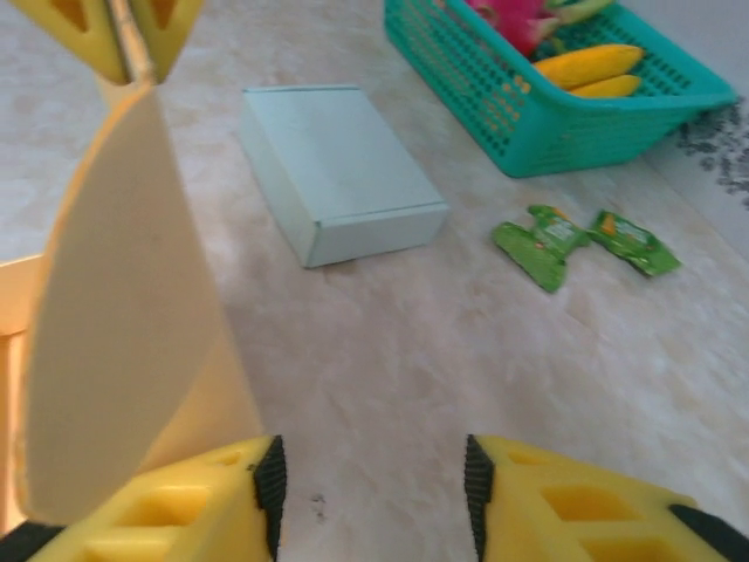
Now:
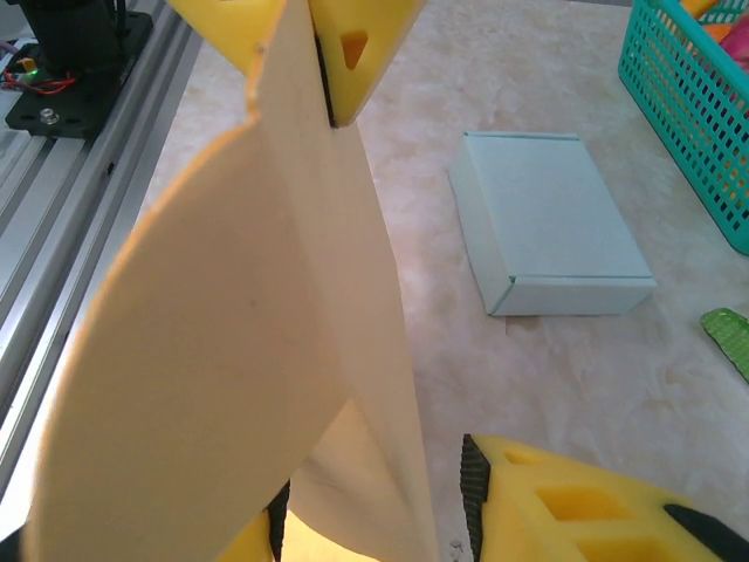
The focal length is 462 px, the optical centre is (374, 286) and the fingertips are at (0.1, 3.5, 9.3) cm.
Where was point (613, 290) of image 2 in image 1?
[414, 219]
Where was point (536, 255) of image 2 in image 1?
[338, 198]
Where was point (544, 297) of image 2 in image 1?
[354, 238]
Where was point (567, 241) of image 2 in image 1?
[364, 181]
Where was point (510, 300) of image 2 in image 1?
[322, 247]
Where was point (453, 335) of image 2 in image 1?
[273, 295]
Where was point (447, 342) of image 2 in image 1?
[268, 304]
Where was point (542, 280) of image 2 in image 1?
[347, 220]
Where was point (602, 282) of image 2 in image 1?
[402, 213]
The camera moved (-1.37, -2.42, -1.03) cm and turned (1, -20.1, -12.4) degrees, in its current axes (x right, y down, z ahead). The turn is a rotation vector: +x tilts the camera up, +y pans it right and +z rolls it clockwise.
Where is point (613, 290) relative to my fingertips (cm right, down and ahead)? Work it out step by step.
Same point in image 1: (414, 219)
Lens distortion: small
With the camera's turn undone = (414, 219) rotated by (-1, 20.1, 12.4) degrees = (603, 251)
Shift in y = 251 - 290 = -39 px
Pixels from centre = 251 - 286 = -35 px
Depth = (focal length × move down - pixels from centre × move ahead) / shift = (462 × (-2.42) - (-35) × (-1.03)) / (-39) = (-1118.04 - 36.05) / (-39) = -1154.09 / (-39) = 29.6 cm
Right of the camera = (x - centre x) × depth / focal length = (613 - 374) × 29.6 / 462 = 15.3 cm
Down from the camera = (y - centre y) × depth / focal length = (290 - 286) × 29.6 / 462 = 0.3 cm
Offset = (right, down, depth) - fingertips = (15.3, 0.3, 29.6) - (0.1, 3.5, 9.3) = (15.2, -3.2, 20.3) cm
Would closing now pinch that exact spot? no
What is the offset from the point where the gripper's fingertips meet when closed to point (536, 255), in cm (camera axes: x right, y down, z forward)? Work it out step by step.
Same point in image 1: (338, 198)
Lens distortion: small
With the camera's turn undone = (338, 198) rotated by (-1, 20.1, 12.4) degrees = (522, 215)
Shift in y = 215 - 255 = -40 px
Pixels from centre = 215 - 286 = -71 px
Depth = (focal length × move down - pixels from centre × move ahead) / shift = (462 × (-2.42) - (-71) × (-1.03)) / (-40) = (-1118.04 - 73.13) / (-40) = -1191.17 / (-40) = 29.8 cm
Right of the camera = (x - centre x) × depth / focal length = (536 - 374) × 29.8 / 462 = 10.4 cm
Down from the camera = (y - centre y) × depth / focal length = (255 - 286) × 29.8 / 462 = -2.0 cm
Offset = (right, down, depth) - fingertips = (10.4, -2.0, 29.8) - (0.1, 3.5, 9.3) = (10.3, -5.5, 20.5) cm
Would closing now pinch that exact spot? no
